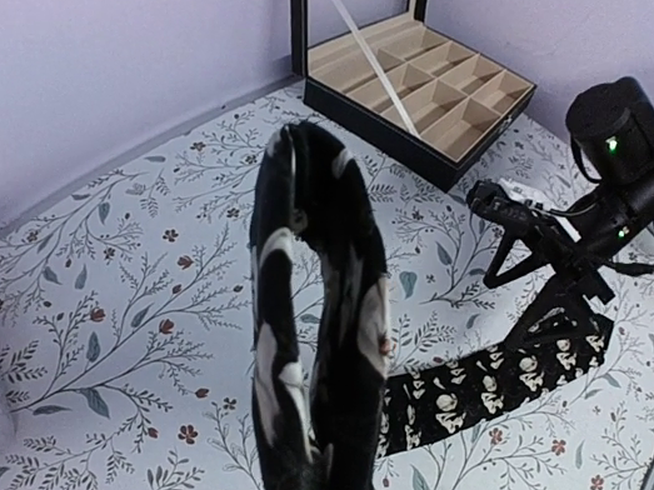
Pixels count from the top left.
Q1. Between the surface at x=24, y=468 and the surface at x=80, y=306, how much farther out is the latter?
Options: 5.4cm | 10.2cm
A1. 10.2cm

Q2. Between the surface at x=374, y=254 and the surface at x=243, y=113, how much farther out is the latter?
Options: 49.7cm | 18.5cm | 30.3cm | 11.3cm
A2. 49.7cm

Q3. Between the surface at x=593, y=150 and the surface at x=425, y=29, how much farther out is the latter?
Options: 100.5cm | 46.4cm | 21.4cm | 9.9cm
A3. 46.4cm

Q4. What distance separates the surface at x=244, y=54 from the camera?
Options: 12.9cm | 56.6cm | 27.0cm
A4. 56.6cm

Q5. Estimate the distance that separates the surface at x=244, y=54 and the surface at x=425, y=29.
Options: 37.3cm | 65.1cm
A5. 37.3cm

